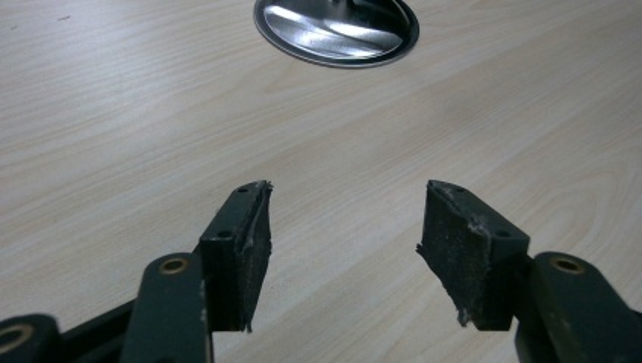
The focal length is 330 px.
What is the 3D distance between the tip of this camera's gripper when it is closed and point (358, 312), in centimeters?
6.8

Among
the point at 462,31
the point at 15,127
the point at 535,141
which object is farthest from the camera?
the point at 462,31

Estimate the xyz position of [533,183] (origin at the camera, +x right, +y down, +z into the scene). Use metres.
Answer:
(0.141, 0.002, 0.214)

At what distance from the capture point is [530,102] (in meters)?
0.266

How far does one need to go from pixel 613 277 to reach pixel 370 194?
14.2 centimetres

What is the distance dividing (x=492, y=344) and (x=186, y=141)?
19.5 cm

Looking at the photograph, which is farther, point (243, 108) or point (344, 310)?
point (243, 108)

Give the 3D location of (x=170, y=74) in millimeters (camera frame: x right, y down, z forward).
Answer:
(-105, -75, 230)

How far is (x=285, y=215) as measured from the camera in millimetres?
177

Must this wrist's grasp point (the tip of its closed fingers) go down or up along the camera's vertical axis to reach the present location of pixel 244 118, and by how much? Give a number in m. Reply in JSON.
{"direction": "up", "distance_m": 0.047}

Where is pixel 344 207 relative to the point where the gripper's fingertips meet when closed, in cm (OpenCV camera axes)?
(0.3, 0.9, 7.2)

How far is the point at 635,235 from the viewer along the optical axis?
0.201 m

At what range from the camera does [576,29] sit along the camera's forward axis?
354mm

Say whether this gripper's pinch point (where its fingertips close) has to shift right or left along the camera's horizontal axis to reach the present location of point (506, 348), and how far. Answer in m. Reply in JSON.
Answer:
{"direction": "right", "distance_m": 0.076}

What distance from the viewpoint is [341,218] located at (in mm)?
180

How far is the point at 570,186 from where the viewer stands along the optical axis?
0.217 metres

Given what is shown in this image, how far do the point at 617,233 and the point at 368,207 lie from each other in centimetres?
15.6

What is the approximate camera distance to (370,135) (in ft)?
0.724

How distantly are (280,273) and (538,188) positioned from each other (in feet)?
0.574

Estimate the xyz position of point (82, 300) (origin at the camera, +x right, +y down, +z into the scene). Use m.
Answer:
(-0.102, 0.052, 0.140)

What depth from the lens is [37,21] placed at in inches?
9.66

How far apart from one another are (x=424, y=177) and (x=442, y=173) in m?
0.014

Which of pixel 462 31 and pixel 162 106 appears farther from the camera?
pixel 462 31

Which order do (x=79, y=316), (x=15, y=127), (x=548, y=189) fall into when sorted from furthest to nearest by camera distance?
(x=548, y=189), (x=15, y=127), (x=79, y=316)

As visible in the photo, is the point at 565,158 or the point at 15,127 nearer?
the point at 15,127

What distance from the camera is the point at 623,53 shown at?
334mm

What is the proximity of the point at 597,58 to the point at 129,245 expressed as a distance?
430 mm
